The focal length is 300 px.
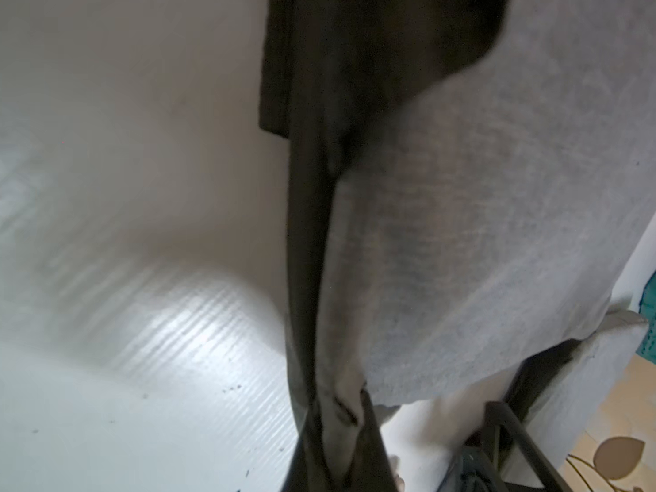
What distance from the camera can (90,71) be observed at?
2.52 inches

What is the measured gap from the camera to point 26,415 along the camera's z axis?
0.087m

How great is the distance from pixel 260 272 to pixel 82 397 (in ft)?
0.200

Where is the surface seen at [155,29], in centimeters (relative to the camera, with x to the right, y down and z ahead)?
(-3.8, -4.5, 6.6)

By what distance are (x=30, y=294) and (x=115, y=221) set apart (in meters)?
0.025

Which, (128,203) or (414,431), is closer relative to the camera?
(128,203)

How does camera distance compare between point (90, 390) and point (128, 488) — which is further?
point (128, 488)

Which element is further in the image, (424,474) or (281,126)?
(424,474)

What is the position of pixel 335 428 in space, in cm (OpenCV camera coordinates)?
(0.2, 4.4, 7.8)

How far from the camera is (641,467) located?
59.1 centimetres

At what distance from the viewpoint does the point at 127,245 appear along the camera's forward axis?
0.266 feet

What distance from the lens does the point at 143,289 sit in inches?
3.46

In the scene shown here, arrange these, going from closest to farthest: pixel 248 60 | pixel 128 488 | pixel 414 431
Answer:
pixel 248 60 < pixel 128 488 < pixel 414 431

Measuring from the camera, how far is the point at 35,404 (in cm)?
8.6

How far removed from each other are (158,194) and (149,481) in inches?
4.15

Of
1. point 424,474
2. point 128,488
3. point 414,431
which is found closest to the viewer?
point 128,488

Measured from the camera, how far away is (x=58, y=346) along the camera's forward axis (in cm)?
8.3

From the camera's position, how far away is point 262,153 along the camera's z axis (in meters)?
0.087

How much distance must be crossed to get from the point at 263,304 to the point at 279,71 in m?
0.072

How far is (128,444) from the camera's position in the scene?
0.107 metres

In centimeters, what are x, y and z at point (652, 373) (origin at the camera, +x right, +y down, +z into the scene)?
(74.0, 27.2, 65.0)

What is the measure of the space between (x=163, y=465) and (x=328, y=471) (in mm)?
82

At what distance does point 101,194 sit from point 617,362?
22.03 inches
